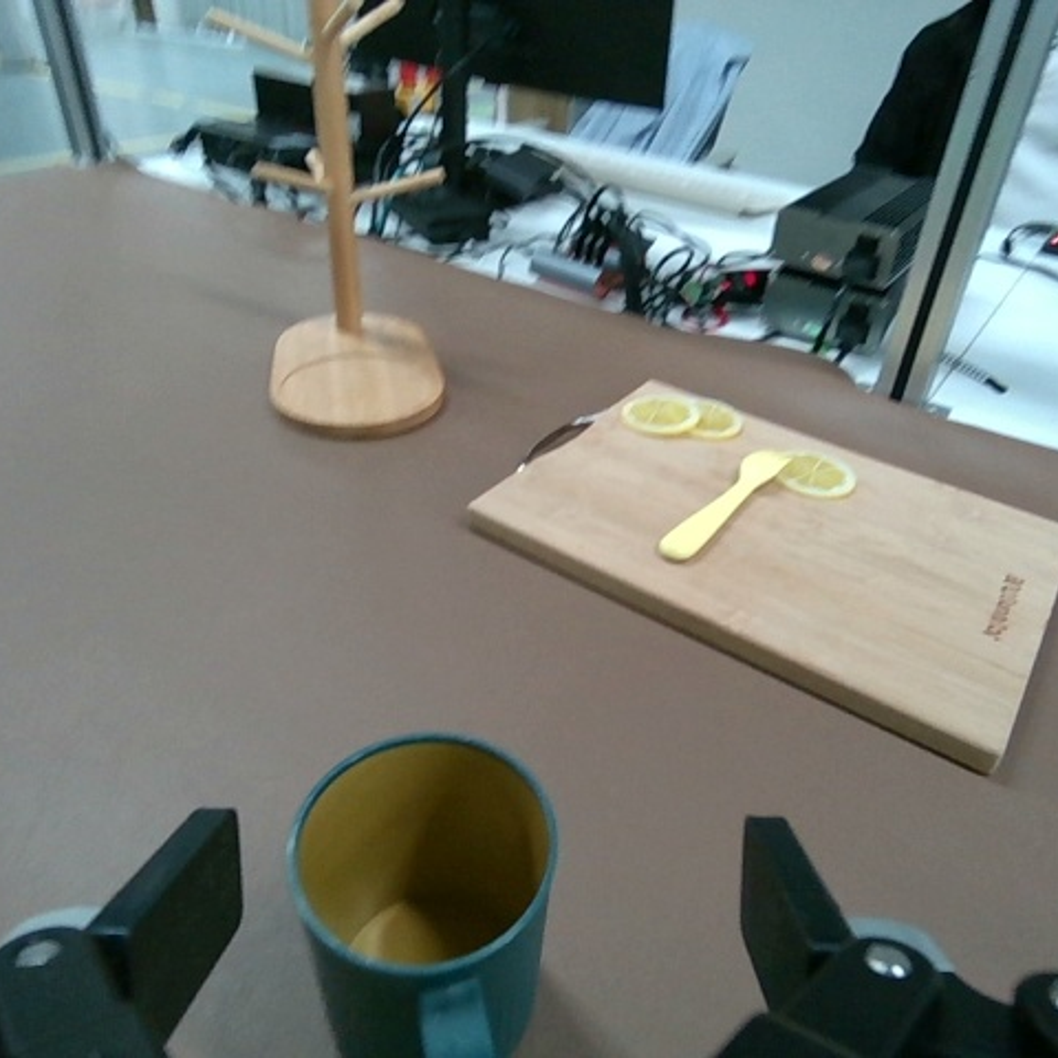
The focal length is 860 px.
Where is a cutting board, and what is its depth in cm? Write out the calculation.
Position in the image: (900, 596)
Endpoints: (525, 471), (1037, 654)
Size in the image = sqrt((1037 - 525)**2 + (654 - 471)**2) = 544 px
Real size ~ 32.6 cm
Distance = focal length * real size / size in the image = 860 * 32.6 / 544 = 51.5 cm
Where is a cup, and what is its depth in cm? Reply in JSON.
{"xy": [419, 849], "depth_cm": 32.4}
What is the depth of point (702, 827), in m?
0.38
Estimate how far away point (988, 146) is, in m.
0.58
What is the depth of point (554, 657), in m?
0.46
